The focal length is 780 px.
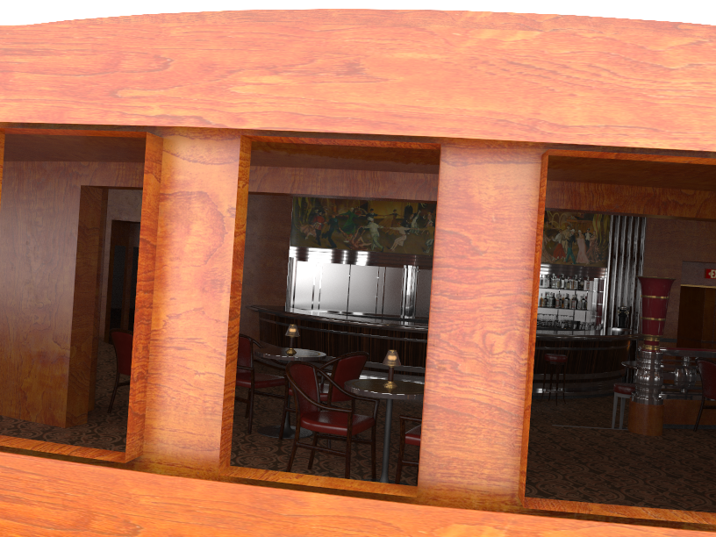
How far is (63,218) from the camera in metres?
6.57

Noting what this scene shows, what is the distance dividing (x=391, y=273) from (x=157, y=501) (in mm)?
12317

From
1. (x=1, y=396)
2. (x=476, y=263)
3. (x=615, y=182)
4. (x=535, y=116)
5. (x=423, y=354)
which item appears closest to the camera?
(x=535, y=116)

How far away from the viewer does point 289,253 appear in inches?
593

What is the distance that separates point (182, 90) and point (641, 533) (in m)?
2.56

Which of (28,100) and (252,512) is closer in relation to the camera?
(252,512)

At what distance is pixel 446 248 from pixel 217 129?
1.14 m

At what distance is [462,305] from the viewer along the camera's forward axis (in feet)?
10.8

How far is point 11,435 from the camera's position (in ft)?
20.1

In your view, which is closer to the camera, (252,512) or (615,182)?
(252,512)

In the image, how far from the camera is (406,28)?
3114mm

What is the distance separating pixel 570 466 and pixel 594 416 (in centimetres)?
509

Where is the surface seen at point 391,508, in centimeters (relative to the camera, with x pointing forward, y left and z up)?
(311, -13, -96)

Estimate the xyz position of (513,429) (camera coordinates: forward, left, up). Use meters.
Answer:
(3.28, -0.65, -0.68)

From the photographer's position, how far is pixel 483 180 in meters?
3.29

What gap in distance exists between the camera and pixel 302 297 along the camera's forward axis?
15356 mm

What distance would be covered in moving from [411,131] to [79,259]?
4.32 metres

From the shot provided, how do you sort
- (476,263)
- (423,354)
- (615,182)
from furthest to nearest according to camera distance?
(423,354) > (615,182) > (476,263)

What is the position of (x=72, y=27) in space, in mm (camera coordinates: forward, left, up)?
(3368, 1244, 1049)

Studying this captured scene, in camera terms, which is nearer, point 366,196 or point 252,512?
point 252,512

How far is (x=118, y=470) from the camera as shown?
10.8 feet

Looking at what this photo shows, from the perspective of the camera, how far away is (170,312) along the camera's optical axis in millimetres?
3488

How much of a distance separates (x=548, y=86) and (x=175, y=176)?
1654 mm
